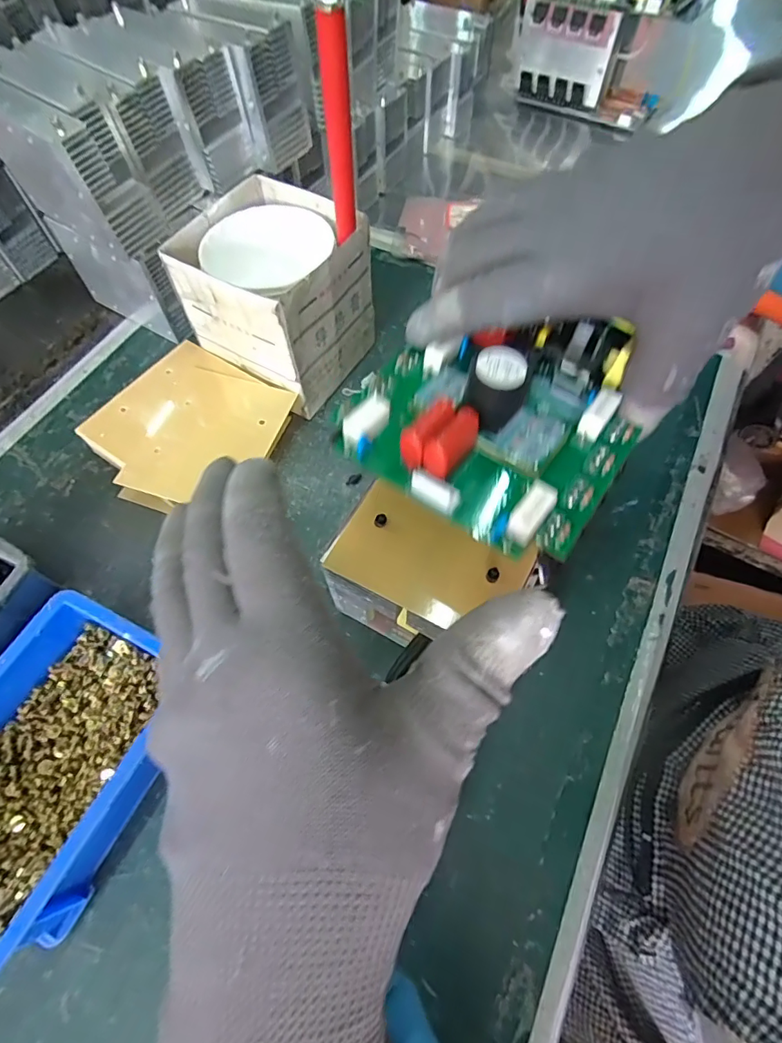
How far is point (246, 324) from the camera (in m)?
0.322
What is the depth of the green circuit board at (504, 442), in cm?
20.7
